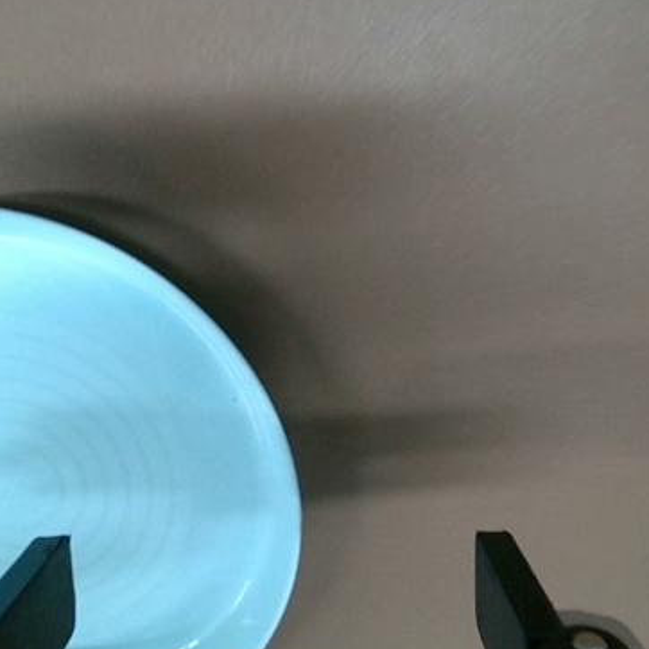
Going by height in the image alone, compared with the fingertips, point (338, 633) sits lower.
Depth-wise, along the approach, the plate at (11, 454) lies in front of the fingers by 0.06 meters.
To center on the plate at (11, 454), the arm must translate left.
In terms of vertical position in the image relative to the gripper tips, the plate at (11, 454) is further up.
